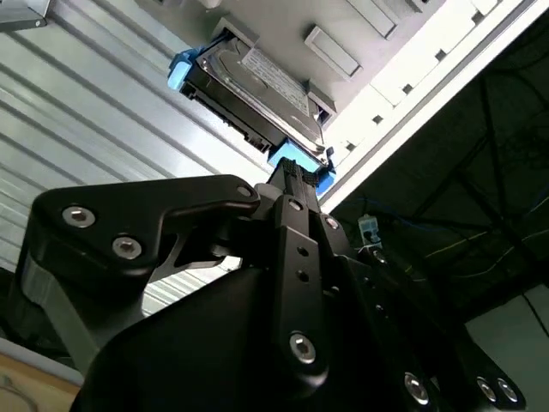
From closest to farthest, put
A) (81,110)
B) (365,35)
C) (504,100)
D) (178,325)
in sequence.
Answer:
(178,325) → (365,35) → (81,110) → (504,100)

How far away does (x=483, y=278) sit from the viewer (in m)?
1.493

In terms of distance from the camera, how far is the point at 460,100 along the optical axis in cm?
111.7

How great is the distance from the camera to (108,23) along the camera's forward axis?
0.315 metres

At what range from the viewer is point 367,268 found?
103mm

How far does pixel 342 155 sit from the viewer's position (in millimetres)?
376

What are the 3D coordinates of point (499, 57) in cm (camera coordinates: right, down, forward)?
(71.1, -46.2, 105.4)

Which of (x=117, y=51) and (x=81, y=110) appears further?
(x=81, y=110)

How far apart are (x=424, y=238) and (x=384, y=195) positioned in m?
0.271

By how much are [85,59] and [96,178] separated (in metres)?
0.137

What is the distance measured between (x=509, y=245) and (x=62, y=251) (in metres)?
1.678

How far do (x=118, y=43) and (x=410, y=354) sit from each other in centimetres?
36.0

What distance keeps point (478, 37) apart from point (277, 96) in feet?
0.709

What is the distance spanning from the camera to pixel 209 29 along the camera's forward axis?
0.309 meters

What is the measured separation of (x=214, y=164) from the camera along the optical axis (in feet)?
1.277

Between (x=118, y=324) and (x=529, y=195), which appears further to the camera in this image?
(x=529, y=195)

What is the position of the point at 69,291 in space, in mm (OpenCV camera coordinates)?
(-41, 18, 68)

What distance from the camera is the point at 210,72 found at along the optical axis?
0.188 meters

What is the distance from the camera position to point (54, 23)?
317 millimetres

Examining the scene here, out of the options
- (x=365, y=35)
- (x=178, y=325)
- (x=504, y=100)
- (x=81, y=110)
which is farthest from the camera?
(x=504, y=100)

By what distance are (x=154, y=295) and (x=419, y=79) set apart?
454 millimetres

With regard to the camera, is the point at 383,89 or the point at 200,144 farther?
the point at 200,144

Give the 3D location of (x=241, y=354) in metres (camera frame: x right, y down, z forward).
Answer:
(-0.006, 0.029, 0.066)
